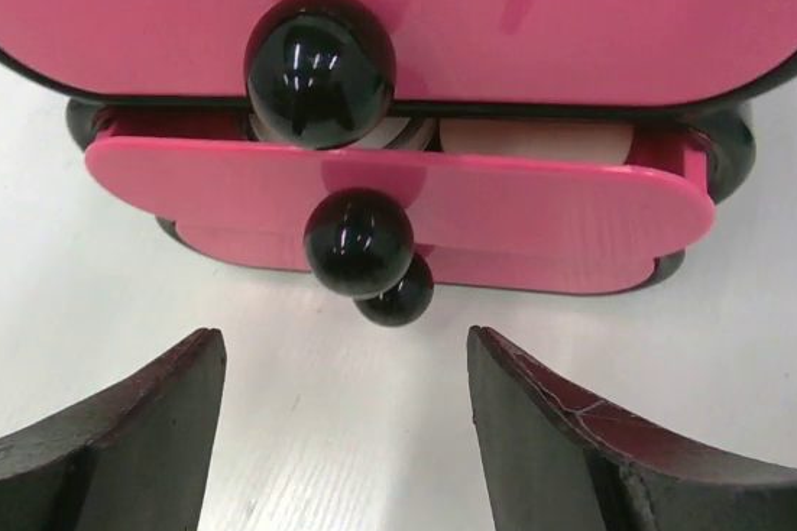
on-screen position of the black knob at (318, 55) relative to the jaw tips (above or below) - above
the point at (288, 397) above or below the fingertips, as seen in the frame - below
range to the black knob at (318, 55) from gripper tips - 0.065 m
